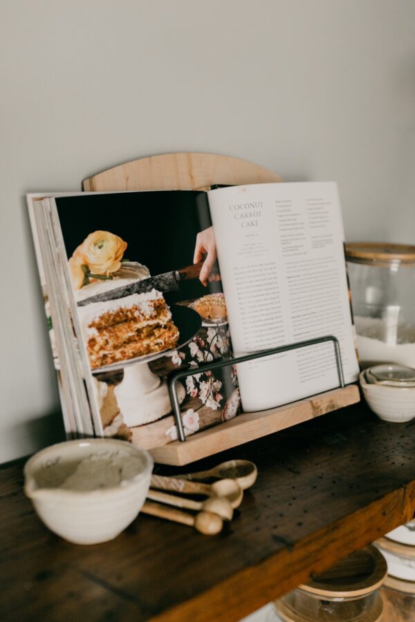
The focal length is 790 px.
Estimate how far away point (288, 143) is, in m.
1.145
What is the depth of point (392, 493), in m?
0.819
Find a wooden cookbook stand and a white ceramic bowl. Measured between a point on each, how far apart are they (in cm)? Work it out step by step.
Wooden cookbook stand: pixel (205, 178), depth ~ 100.6 cm
White ceramic bowl: pixel (89, 487), depth ~ 74.5 cm
Gap across the image ~ 35.2 cm
Depth gap = 100.6 - 74.5 = 26.1 cm
Straight-line distance = sqrt(gap across the image**2 + depth gap**2) = sqrt(35.2**2 + 26.1**2) = 43.8 cm
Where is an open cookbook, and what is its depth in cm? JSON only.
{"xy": [191, 301], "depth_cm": 90.5}
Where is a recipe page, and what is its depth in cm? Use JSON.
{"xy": [285, 286], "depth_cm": 95.2}
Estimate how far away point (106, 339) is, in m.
0.836
